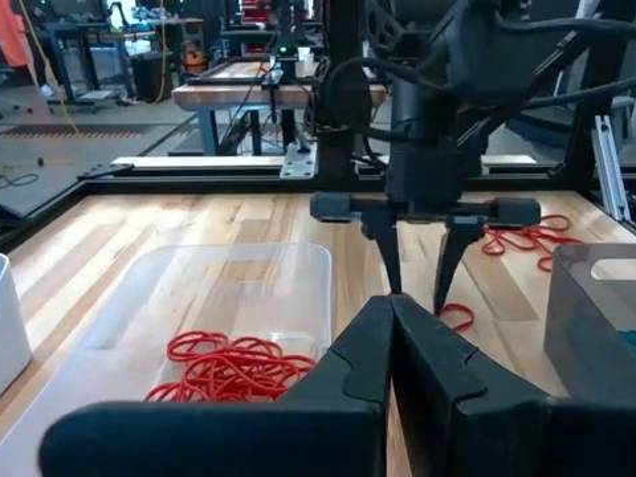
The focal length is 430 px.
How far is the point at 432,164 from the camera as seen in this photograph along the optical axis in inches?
11.67

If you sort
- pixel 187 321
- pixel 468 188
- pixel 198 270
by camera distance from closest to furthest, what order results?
pixel 187 321 < pixel 198 270 < pixel 468 188

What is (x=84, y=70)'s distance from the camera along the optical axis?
499.2cm

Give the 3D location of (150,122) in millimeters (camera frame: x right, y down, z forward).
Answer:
(-1728, -1204, 4608)

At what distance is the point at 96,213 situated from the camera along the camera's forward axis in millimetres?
593

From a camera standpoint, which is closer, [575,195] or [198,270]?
[198,270]

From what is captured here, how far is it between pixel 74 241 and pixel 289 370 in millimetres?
352

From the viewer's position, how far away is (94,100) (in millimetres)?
4988

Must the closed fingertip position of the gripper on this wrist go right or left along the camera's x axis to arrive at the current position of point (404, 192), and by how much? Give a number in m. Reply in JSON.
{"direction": "right", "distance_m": 0.045}

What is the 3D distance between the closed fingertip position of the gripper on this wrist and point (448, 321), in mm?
275

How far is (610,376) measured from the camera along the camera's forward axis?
22.3cm

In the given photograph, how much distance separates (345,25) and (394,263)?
337 millimetres

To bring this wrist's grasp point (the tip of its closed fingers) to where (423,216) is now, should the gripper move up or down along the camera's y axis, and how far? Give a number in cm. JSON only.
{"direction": "up", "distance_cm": 3.8}

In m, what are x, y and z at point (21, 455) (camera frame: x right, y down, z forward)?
(-0.176, 0.130, 0.269)

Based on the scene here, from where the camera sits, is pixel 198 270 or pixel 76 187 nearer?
pixel 198 270

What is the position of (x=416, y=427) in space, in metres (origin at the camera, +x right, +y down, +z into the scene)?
(0.018, 0.034, 0.077)

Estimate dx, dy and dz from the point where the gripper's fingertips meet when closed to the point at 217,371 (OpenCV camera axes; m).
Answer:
(-0.089, 0.074, 0.199)

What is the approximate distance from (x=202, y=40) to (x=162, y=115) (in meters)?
0.913

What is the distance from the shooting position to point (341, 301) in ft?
1.300

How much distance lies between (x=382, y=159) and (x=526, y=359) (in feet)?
1.315

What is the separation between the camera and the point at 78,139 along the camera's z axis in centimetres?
406.1

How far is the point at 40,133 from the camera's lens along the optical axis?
4.334m

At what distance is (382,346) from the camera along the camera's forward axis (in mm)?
75

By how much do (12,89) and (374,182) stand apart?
615.1 cm

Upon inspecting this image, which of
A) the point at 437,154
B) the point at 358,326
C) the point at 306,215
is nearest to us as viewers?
the point at 358,326

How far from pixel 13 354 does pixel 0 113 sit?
567.3 centimetres
